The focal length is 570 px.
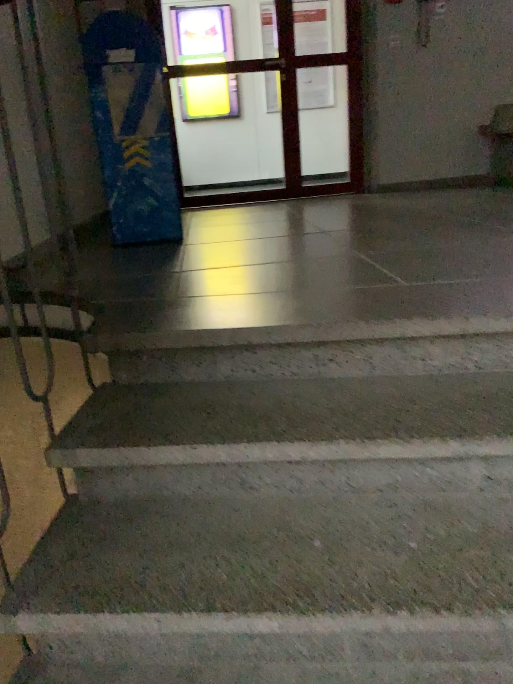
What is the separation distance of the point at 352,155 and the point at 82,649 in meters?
4.30

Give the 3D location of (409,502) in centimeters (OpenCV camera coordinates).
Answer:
(34, 37, 124)

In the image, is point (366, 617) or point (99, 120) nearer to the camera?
point (366, 617)

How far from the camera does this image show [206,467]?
4.37 feet

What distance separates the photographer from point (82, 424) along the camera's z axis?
138 centimetres

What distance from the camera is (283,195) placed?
188 inches

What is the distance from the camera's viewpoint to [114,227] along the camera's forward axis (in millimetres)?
2898

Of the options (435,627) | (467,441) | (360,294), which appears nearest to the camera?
(435,627)

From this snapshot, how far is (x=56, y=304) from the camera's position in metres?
2.05

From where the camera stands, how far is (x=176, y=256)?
2.55 m

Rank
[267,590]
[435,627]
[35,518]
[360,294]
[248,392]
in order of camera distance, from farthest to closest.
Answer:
1. [360,294]
2. [248,392]
3. [35,518]
4. [267,590]
5. [435,627]

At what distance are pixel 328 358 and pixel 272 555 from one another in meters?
0.56

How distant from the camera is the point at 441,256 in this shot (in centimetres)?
211

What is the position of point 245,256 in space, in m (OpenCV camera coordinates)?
(-0.04, -0.33, 2.42)

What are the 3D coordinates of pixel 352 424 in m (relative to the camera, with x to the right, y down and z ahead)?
(0.22, 0.20, 1.28)

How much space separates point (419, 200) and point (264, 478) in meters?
2.96

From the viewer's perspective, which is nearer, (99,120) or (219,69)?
(99,120)

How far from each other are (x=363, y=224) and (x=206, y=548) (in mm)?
2228

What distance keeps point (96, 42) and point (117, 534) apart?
2.37 meters

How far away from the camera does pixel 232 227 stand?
133 inches

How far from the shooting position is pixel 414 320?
1.45 meters

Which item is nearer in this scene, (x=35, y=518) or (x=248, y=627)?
(x=248, y=627)

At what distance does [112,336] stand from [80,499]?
1.43 feet
